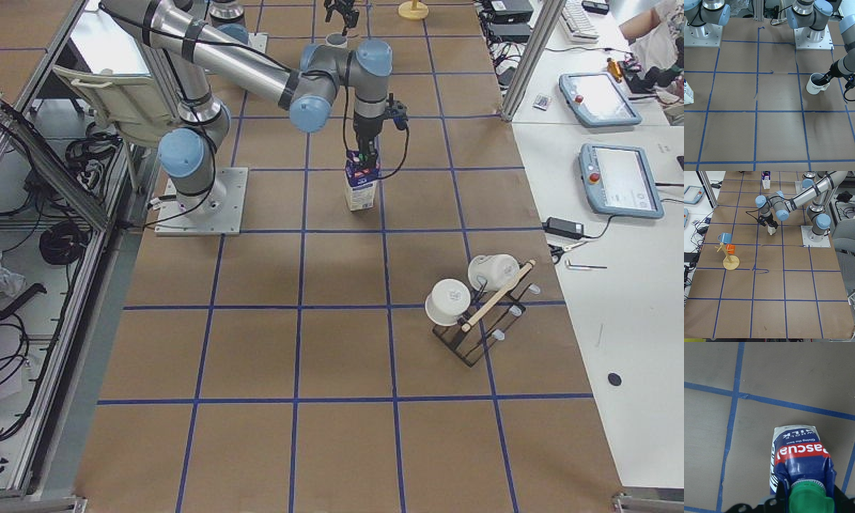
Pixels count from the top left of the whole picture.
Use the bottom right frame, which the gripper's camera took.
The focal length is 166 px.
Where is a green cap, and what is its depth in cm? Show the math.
Location: (807, 499)
Edge pixels: (789, 497), (827, 497)
Span in pixels = 827 - 789 = 38 px
True span: about 3.1 cm
Distance from the camera = focal length * true span / span in pixels = 166 * 3.1 / 38 = 13.5 cm
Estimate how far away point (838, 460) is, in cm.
32.2
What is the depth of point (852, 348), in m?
0.285
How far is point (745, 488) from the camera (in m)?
0.325
